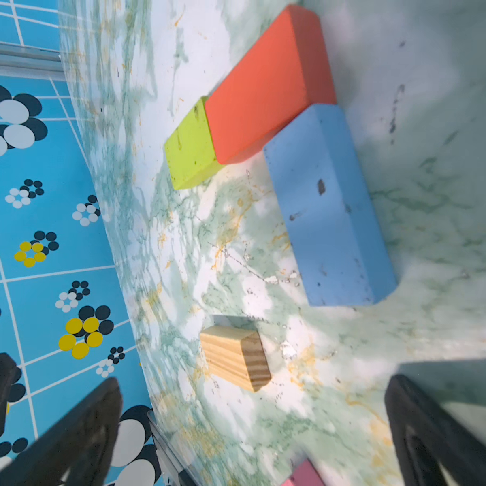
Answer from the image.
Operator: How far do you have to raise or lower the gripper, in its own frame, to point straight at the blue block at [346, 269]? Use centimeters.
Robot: The up/down offset of the blue block at [346, 269] from the tool axis, in the end effector's frame, is 4 cm up.
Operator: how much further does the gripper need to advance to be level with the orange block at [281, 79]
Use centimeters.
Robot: Roughly 4 cm.
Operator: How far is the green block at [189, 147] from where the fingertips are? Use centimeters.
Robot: Around 12 cm, I'd say.
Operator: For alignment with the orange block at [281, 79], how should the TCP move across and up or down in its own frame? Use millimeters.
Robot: Move the gripper 11 mm right and 91 mm up.
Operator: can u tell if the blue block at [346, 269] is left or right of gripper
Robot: Right, no doubt.
